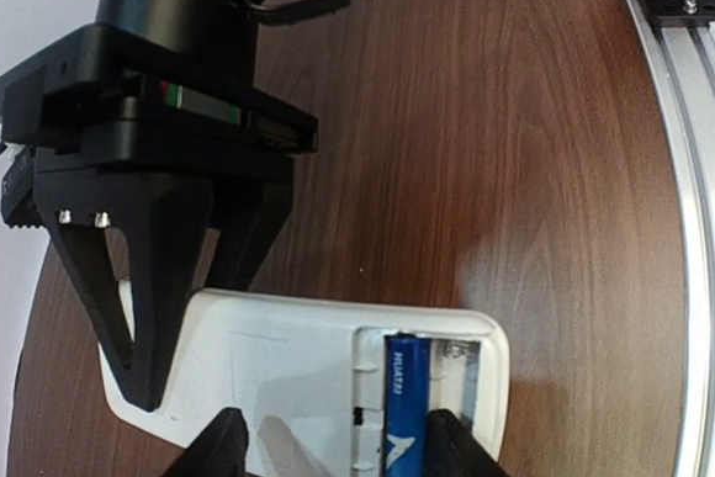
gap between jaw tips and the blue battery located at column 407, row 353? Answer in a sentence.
From the fingertips, the distance to the blue battery located at column 407, row 353 comes to 0.028 meters.

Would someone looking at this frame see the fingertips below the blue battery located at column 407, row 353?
Yes.

